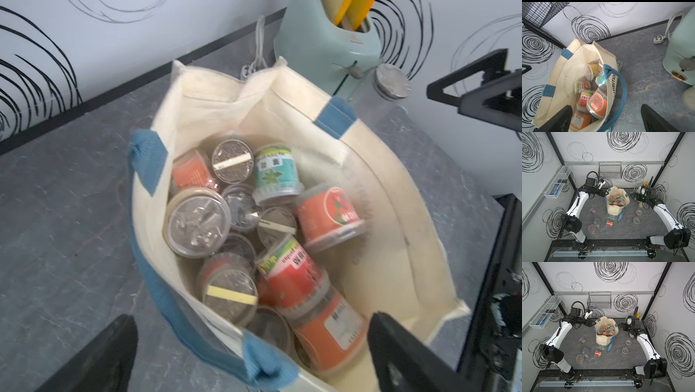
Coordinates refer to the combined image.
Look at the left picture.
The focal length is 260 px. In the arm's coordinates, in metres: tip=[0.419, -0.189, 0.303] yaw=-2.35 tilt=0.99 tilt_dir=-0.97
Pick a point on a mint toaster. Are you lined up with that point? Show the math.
Mint toaster: at (329, 36)
Where the gripper would land, going straight down: (219, 326)
Gap right in the image ≈ 0.163 m
Gap up in the image ≈ 0.386 m
Image right, in the arm's axes = (cos(yaw), sin(yaw)) = (cos(-2.35), sin(-2.35)) = (-0.703, -0.711)
Image up, in the arm's axes = (-sin(yaw), cos(yaw)) = (0.711, -0.703)
Move = gap right × image right + gap up × image up = 0.163 × (-0.703, -0.711) + 0.386 × (0.711, -0.703) = (0.160, -0.387) m
Target = tip + move = (0.419, -0.189) + (0.160, -0.387) = (0.579, -0.576) m
Length of the move = √(0.160² + (-0.387)²) = 0.419 m
Lined up (within 0.02 m)? 0.419 ≥ 0.02, so no
